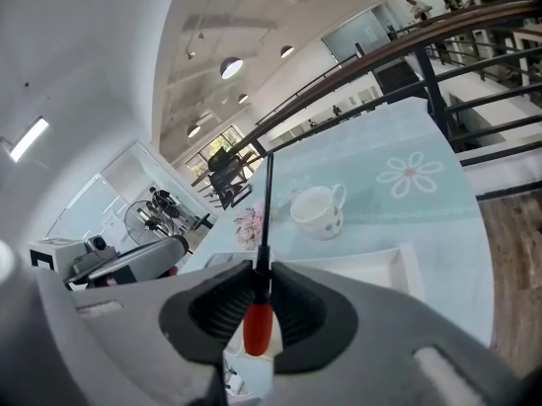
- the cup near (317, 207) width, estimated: 11.3 cm
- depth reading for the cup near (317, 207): 33.0 cm
